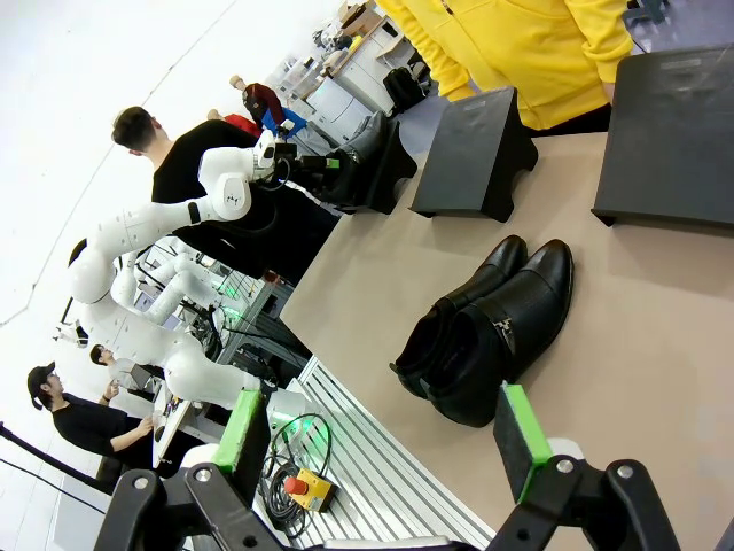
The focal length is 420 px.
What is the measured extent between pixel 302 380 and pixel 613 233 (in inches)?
38.10

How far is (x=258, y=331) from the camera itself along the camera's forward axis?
6.925 feet

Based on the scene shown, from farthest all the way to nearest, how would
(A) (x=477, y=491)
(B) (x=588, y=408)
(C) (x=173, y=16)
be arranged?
(C) (x=173, y=16) > (A) (x=477, y=491) > (B) (x=588, y=408)

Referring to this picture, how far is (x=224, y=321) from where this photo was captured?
2.051 meters

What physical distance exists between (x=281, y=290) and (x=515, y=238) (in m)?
1.648

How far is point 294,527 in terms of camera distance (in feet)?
2.819

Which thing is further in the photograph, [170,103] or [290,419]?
[170,103]

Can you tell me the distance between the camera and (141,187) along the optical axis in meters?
3.915

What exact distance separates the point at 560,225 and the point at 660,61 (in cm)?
28.8

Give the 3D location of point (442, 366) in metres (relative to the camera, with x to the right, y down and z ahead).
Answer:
(0.088, 0.098, 0.481)

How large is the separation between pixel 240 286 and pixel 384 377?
74.77 inches

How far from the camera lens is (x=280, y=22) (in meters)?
4.054

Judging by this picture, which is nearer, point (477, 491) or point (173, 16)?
point (477, 491)

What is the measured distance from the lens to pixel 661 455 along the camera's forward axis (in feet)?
0.989

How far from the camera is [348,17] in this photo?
11.790ft

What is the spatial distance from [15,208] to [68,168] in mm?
770

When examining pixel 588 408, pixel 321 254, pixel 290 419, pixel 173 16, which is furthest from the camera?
pixel 173 16

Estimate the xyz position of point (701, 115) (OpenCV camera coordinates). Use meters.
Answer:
(0.377, -0.190, 0.333)

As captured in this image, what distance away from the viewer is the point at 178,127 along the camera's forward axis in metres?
3.989

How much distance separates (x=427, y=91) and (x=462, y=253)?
3.911 m

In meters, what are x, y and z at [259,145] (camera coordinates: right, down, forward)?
(-0.258, -0.330, 0.934)

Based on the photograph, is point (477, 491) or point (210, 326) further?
point (210, 326)

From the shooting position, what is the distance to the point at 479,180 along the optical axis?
2.166ft
